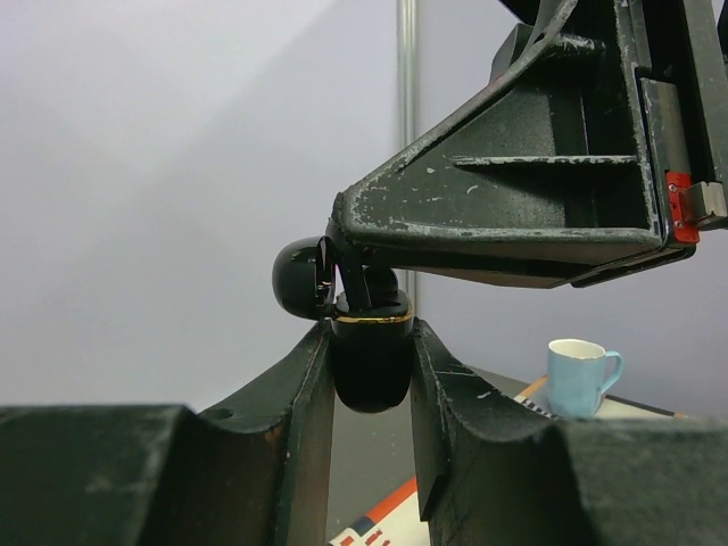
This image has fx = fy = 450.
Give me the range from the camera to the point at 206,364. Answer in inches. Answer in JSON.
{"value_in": 29.7}
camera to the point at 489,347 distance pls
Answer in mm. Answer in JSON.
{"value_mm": 951}
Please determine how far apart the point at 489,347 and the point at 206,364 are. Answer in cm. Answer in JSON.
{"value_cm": 57.0}
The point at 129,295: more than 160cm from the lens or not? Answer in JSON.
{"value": false}
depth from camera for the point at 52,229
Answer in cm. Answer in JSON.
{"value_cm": 58.2}
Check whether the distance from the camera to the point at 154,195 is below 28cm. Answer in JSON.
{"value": false}
